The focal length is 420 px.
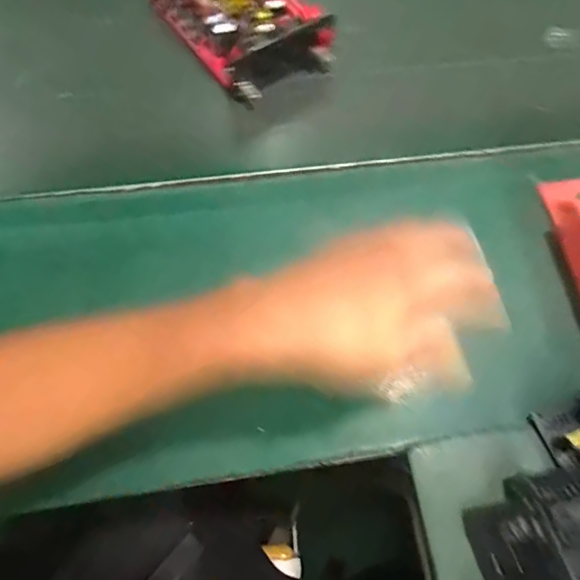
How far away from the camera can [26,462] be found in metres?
0.240

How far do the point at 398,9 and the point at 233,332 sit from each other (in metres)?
0.799

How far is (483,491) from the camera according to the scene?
0.341m

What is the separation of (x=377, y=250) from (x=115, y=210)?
0.273 meters

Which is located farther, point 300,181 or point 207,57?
point 207,57

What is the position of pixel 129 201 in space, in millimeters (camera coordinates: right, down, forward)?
(-154, -85, 412)

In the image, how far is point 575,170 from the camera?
43.8 centimetres

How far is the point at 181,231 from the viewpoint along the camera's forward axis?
16.53 inches

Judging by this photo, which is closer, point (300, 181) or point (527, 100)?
point (300, 181)

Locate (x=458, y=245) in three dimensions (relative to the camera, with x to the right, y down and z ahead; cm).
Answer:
(10.6, -2.8, 26.3)

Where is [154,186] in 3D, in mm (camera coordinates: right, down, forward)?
(-138, -105, 434)

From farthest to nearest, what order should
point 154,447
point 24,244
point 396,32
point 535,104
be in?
point 396,32, point 535,104, point 24,244, point 154,447

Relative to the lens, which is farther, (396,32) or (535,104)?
(396,32)

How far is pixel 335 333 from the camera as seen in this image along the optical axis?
22.4 centimetres

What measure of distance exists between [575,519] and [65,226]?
48.2 cm

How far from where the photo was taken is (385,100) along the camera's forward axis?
59.7 cm

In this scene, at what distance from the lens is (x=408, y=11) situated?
30.41 inches

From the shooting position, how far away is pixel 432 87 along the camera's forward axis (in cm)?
57.8

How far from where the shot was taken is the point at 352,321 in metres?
0.227

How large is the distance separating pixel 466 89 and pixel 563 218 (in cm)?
24.8

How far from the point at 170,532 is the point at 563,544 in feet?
1.276

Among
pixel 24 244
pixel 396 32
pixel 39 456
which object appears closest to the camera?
pixel 39 456

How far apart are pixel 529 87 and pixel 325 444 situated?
20.46 inches
